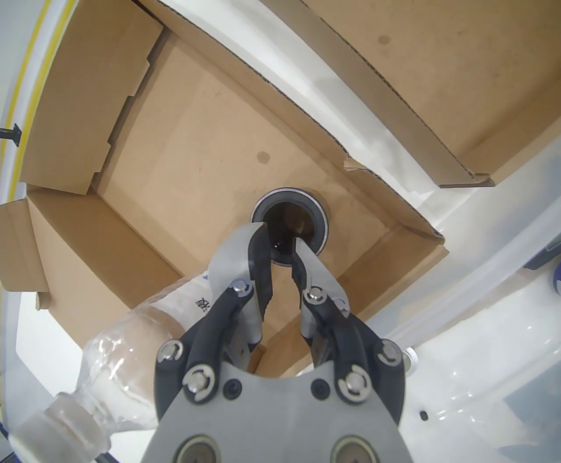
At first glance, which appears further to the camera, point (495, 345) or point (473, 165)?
point (495, 345)

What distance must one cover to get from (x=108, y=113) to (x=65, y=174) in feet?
0.268

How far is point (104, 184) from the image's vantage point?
24.7 cm

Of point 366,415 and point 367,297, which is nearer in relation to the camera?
point 366,415

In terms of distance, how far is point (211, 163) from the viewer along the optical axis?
20.7cm

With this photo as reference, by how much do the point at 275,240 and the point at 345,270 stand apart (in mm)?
90

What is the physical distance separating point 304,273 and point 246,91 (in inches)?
6.87

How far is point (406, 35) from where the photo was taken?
14.6 cm

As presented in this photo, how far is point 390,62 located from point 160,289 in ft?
0.961

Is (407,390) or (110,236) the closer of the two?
(407,390)

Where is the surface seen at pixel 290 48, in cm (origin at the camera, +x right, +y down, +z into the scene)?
(1.2, -16.3, 17.0)

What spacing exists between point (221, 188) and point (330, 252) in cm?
12.5

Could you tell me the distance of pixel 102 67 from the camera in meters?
0.179

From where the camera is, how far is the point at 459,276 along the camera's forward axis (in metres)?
0.174

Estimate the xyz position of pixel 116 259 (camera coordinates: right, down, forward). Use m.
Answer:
(-0.169, 0.020, 0.216)

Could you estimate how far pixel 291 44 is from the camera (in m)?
0.169

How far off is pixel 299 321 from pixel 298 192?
0.148m

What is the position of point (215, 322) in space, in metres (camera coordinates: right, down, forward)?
(-0.023, 0.032, 0.081)

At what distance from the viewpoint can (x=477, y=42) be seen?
134mm

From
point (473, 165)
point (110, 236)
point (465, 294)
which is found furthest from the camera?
point (110, 236)

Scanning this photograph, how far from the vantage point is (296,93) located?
0.581 feet

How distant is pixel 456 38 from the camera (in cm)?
13.7

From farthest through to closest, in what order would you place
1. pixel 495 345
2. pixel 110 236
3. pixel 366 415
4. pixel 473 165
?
pixel 110 236
pixel 495 345
pixel 473 165
pixel 366 415
